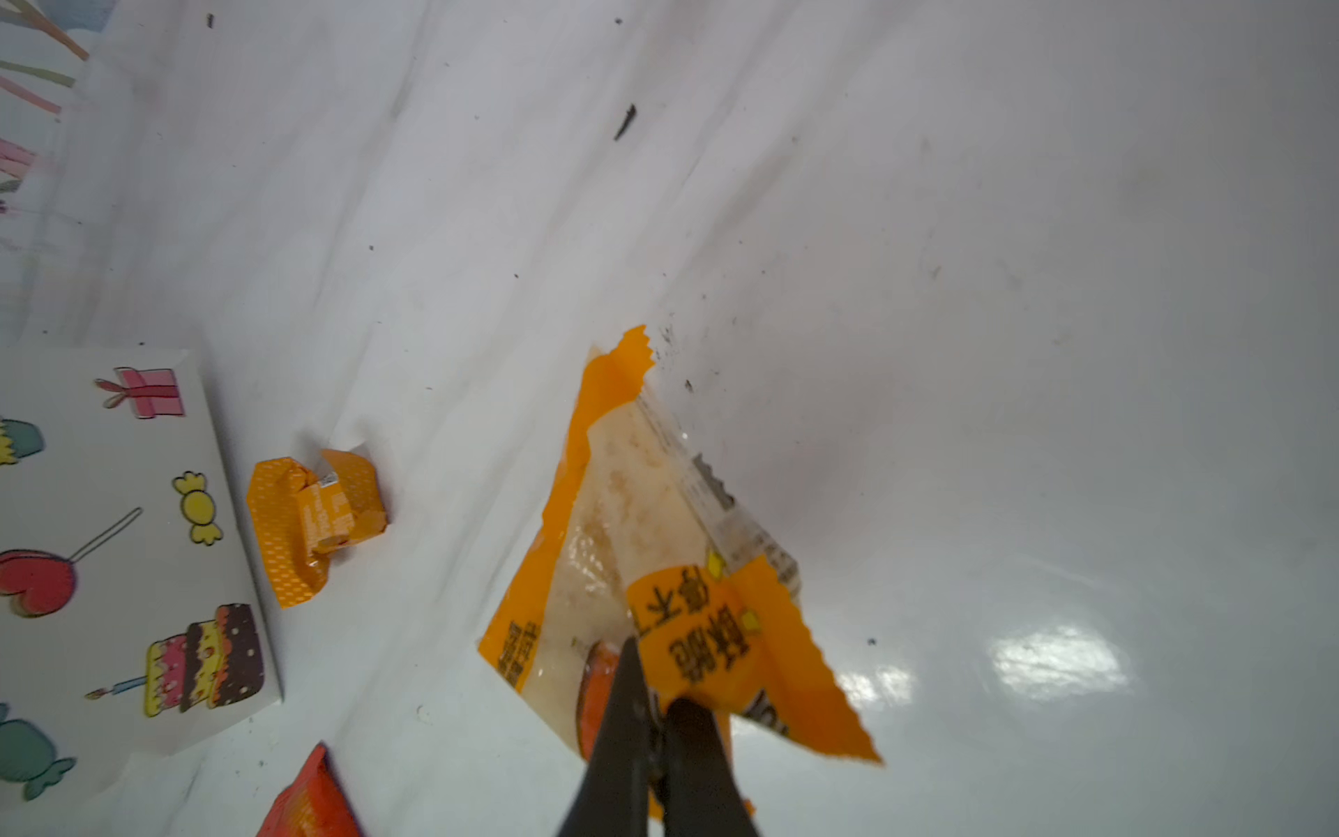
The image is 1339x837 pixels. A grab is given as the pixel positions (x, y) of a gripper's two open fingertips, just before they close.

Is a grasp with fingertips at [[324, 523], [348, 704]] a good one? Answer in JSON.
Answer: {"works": false, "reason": "finger_hits_object"}

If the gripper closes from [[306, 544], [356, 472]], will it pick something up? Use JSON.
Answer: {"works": false, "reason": "too_narrow"}

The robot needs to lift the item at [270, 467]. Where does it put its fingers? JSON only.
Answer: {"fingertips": [[289, 451], [368, 565]]}

